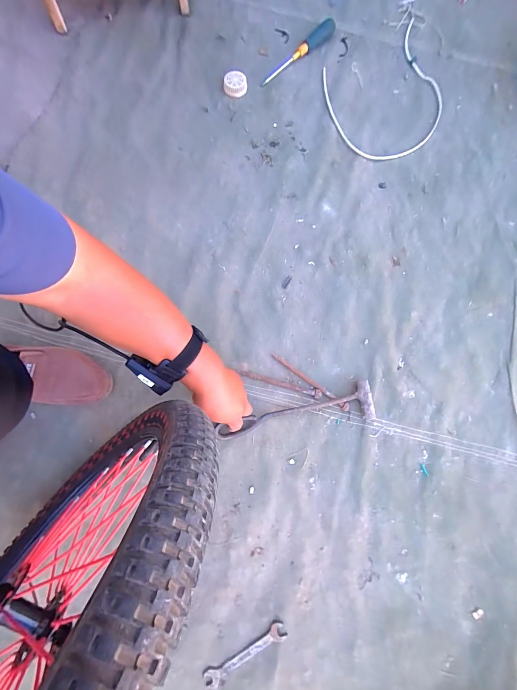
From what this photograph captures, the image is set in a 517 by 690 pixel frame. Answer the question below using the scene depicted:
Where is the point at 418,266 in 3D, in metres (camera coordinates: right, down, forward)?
(0.333, -0.164, 0.617)

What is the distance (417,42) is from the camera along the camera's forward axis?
66.2cm

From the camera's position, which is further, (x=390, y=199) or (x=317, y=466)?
(x=390, y=199)

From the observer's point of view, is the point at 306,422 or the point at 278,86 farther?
the point at 278,86

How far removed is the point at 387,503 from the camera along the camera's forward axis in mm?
540

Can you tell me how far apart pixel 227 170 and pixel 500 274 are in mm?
619

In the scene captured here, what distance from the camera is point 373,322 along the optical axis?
59.8cm

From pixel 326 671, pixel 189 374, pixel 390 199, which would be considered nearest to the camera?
pixel 189 374

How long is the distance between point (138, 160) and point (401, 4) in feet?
2.229

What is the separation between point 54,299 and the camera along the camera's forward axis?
0.284 metres

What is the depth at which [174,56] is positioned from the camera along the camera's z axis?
0.745 meters

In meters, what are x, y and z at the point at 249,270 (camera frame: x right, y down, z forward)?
(-0.020, -0.155, 0.618)

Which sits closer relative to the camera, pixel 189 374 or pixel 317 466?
pixel 189 374

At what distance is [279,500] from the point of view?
536 millimetres

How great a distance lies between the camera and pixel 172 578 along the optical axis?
169mm

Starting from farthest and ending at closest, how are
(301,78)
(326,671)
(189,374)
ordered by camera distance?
(301,78) → (326,671) → (189,374)

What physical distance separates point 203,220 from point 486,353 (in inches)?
24.99

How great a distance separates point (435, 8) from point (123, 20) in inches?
29.12

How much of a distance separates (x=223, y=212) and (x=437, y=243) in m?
0.454

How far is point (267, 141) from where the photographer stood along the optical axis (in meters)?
0.666

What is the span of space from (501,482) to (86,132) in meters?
1.130

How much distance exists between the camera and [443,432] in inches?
22.10

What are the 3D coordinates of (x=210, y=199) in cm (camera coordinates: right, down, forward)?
(-10.3, -31.4, 63.7)
